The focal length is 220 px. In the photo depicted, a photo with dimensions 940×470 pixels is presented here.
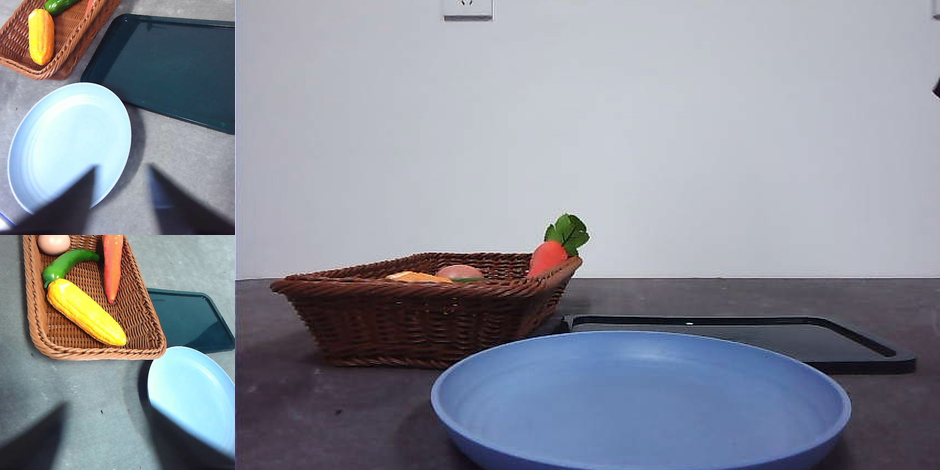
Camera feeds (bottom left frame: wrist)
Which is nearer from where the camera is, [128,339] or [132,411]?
[132,411]

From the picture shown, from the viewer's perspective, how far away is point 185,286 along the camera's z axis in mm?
580

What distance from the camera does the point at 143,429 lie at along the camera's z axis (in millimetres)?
326

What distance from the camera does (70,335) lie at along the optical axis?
336mm

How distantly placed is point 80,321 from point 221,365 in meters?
0.329

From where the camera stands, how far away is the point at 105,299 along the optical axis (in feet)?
1.335

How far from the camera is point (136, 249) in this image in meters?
0.568

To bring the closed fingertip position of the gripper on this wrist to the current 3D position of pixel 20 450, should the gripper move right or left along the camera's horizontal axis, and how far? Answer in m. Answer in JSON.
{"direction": "left", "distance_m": 0.028}

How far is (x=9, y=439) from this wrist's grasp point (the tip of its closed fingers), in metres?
0.182

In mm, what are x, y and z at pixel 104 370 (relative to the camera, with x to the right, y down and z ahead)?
(-20, 28, 346)

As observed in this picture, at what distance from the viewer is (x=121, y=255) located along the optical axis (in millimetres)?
419

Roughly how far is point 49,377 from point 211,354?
1.150 ft

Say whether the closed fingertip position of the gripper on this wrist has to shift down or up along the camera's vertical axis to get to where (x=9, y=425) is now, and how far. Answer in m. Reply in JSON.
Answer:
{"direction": "down", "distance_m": 0.054}

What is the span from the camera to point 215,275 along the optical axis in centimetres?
69.2

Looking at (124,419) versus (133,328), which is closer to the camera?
(124,419)

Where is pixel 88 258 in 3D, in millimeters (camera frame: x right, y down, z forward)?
(-56, -179, 425)

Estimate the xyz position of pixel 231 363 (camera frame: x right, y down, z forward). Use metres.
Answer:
(0.251, 0.024, 0.505)

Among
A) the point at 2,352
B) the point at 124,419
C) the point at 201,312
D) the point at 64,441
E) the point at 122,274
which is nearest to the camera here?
the point at 64,441

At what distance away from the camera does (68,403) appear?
0.969 ft

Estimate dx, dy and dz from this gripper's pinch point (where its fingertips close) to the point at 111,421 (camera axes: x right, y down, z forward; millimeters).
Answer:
(-3, 67, 186)

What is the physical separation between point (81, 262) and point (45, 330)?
202 millimetres

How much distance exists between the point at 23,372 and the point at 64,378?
0.176 feet

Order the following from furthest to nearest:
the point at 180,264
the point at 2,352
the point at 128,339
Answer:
the point at 180,264
the point at 128,339
the point at 2,352

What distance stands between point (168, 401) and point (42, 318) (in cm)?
23.7

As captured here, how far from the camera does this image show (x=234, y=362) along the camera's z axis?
1.677ft

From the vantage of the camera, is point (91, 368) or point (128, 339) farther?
point (128, 339)

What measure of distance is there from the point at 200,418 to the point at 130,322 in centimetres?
20.0
